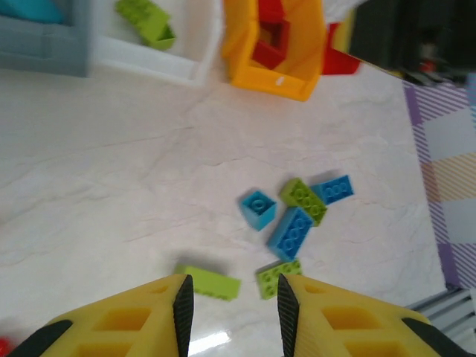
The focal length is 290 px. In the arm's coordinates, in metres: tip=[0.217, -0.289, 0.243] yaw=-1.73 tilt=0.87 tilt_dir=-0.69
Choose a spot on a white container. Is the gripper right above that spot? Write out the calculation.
White container: pixel (197, 18)
Going straight down, the gripper lands at: (114, 268)
Error right in the picture ≈ 0.057 m
Error up in the picture ≈ 0.278 m
Picture right, in the arm's axes = (cos(yaw), sin(yaw)) = (cos(-1.73), sin(-1.73)) = (-0.159, -0.987)
Picture up, in the arm's axes = (-sin(yaw), cos(yaw)) = (0.987, -0.159)
Move = error right · picture right + error up · picture up = 0.057 · (-0.159, -0.987) + 0.278 · (0.987, -0.159) = (0.265, -0.100) m
New position = tip + move = (0.217, -0.289) + (0.265, -0.100) = (0.482, -0.389) m
Length of the move = √(0.265² + (-0.100)²) = 0.283 m
Lined up (within 0.02 m)? 0.283 ≥ 0.02, so no
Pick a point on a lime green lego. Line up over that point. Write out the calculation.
Lime green lego: pixel (294, 193)
Going straight down, the gripper lands at: (114, 268)
Error right in the picture ≈ 0.207 m
Error up in the picture ≈ 0.089 m
Picture right, in the arm's axes = (cos(yaw), sin(yaw)) = (cos(-1.73), sin(-1.73)) = (-0.159, -0.987)
Picture up, in the arm's axes = (-sin(yaw), cos(yaw)) = (0.987, -0.159)
Move = error right · picture right + error up · picture up = 0.207 · (-0.159, -0.987) + 0.089 · (0.987, -0.159) = (0.055, -0.218) m
New position = tip + move = (0.217, -0.289) + (0.055, -0.218) = (0.272, -0.507) m
Length of the move = √(0.055² + (-0.218)²) = 0.225 m
Lined up already (within 0.02 m)? 0.225 ≥ 0.02, so no
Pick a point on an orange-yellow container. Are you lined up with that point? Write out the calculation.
Orange-yellow container: pixel (293, 79)
Going straight down, the gripper lands at: (114, 268)
Error right in the picture ≈ 0.187 m
Error up in the picture ≈ 0.233 m
Picture right, in the arm's axes = (cos(yaw), sin(yaw)) = (cos(-1.73), sin(-1.73)) = (-0.159, -0.987)
Picture up, in the arm's axes = (-sin(yaw), cos(yaw)) = (0.987, -0.159)
Move = error right · picture right + error up · picture up = 0.187 · (-0.159, -0.987) + 0.233 · (0.987, -0.159) = (0.200, -0.222) m
New position = tip + move = (0.217, -0.289) + (0.200, -0.222) = (0.417, -0.511) m
Length of the move = √(0.200² + (-0.222)²) = 0.299 m
Lined up (within 0.02 m)? 0.299 ≥ 0.02, so no
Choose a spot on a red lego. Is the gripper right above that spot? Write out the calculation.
Red lego: pixel (338, 62)
Going straight down, the gripper lands at: (114, 268)
Error right in the picture ≈ 0.147 m
Error up in the picture ≈ 0.180 m
Picture right, in the arm's axes = (cos(yaw), sin(yaw)) = (cos(-1.73), sin(-1.73)) = (-0.159, -0.987)
Picture up, in the arm's axes = (-sin(yaw), cos(yaw)) = (0.987, -0.159)
Move = error right · picture right + error up · picture up = 0.147 · (-0.159, -0.987) + 0.180 · (0.987, -0.159) = (0.154, -0.174) m
New position = tip + move = (0.217, -0.289) + (0.154, -0.174) = (0.371, -0.463) m
Length of the move = √(0.154² + (-0.174)²) = 0.232 m
Lined up (within 0.02 m)? 0.232 ≥ 0.02, so no
